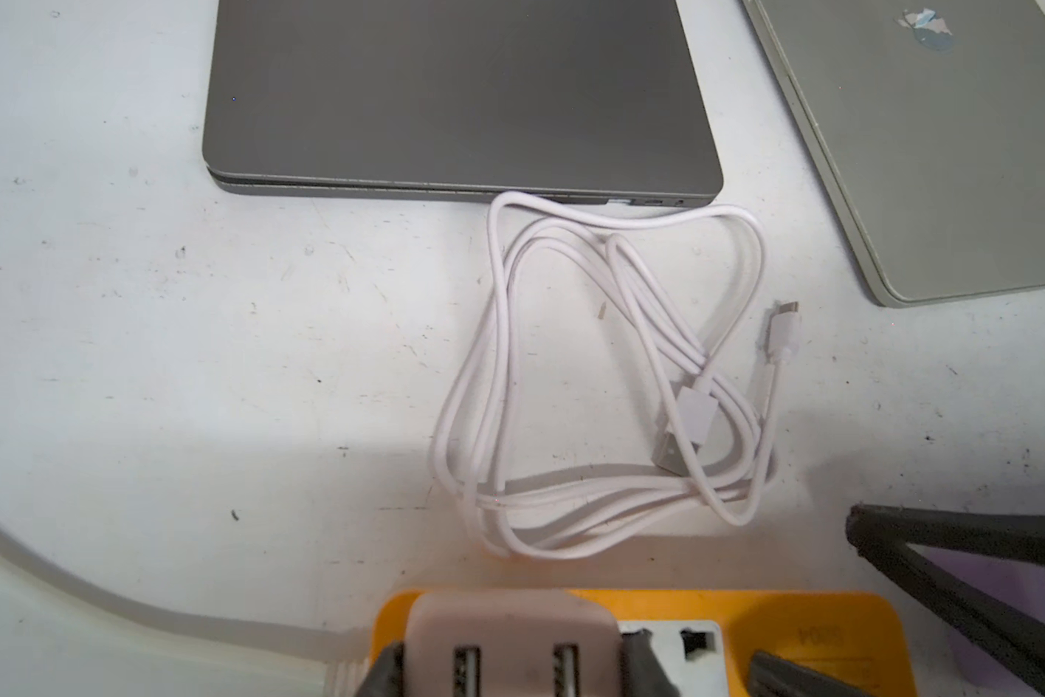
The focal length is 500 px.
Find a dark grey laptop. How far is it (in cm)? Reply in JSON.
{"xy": [468, 74], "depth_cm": 21.2}
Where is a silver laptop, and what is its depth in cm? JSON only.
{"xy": [989, 185], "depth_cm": 25.0}
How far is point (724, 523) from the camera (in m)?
0.18
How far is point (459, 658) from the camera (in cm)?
8.4
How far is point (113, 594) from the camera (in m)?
0.14
